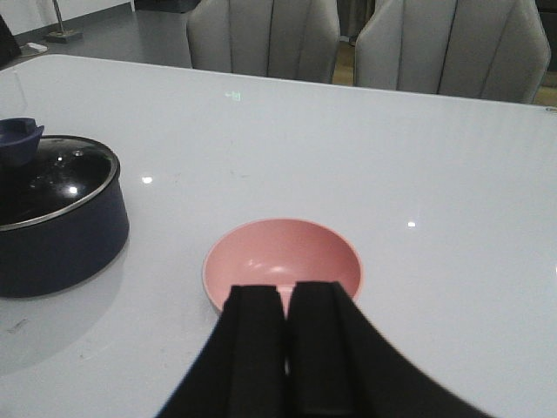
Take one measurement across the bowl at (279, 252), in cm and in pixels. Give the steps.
True size ≈ 13.1 cm
Edges: (204, 265), (361, 265)
Size in pixels = 361 − 204 = 157 px
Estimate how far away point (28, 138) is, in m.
0.38
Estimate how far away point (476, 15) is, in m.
1.13
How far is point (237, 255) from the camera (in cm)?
38.9
